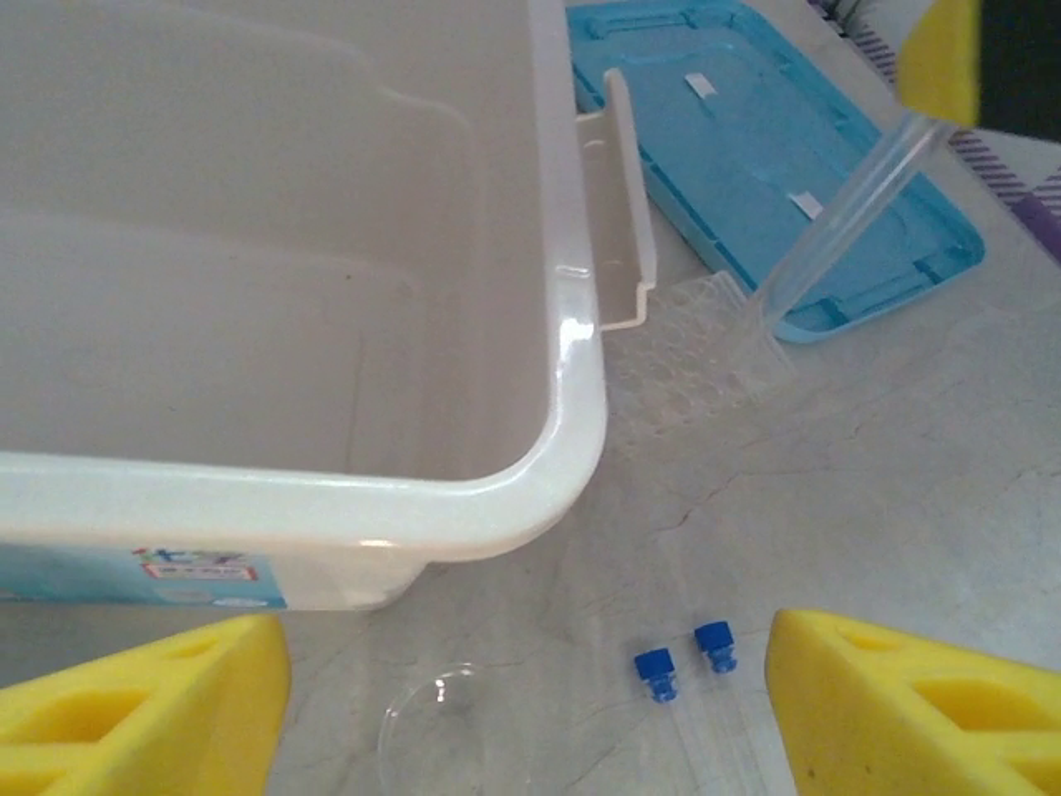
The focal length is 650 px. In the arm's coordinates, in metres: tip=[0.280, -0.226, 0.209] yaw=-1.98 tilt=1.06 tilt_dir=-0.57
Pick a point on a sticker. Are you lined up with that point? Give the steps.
Sticker: pixel (141, 576)
Going straight down, the gripper lands at: (392, 759)
Error right in the picture ≈ -0.084 m
Error up in the picture ≈ 0.041 m
Picture right, in the arm's axes = (cos(yaw), sin(yaw)) = (cos(-1.98), sin(-1.98)) = (-0.398, -0.917)
Picture up, in the arm's axes = (-sin(yaw), cos(yaw)) = (0.917, -0.398)
Move = error right × picture right + error up × picture up = -0.084 × (-0.398, -0.917) + 0.041 × (0.917, -0.398) = (0.071, 0.061) m
Goal = tip + move = (0.280, -0.226) + (0.071, 0.061) = (0.351, -0.165) m
Distance to move = √(0.071² + 0.061²) = 0.094 m
Lined up (within 0.02 m)? 0.094 ≥ 0.02, so no
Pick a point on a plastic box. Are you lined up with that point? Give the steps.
Plastic box: pixel (300, 344)
Going straight down, the gripper lands at: (392, 759)
Error right in the picture ≈ -0.064 m
Error up in the picture ≈ 0.179 m
Picture right, in the arm's axes = (cos(yaw), sin(yaw)) = (cos(-1.98), sin(-1.98)) = (-0.398, -0.917)
Picture up, in the arm's axes = (-sin(yaw), cos(yaw)) = (0.917, -0.398)
Move = error right × picture right + error up × picture up = -0.064 × (-0.398, -0.917) + 0.179 × (0.917, -0.398) = (0.190, -0.013) m
Goal = tip + move = (0.280, -0.226) + (0.190, -0.013) = (0.470, -0.239) m
Distance to move = √(0.190² + (-0.013)²) = 0.190 m
Lined up (within 0.02 m)? 0.190 ≥ 0.02, so no
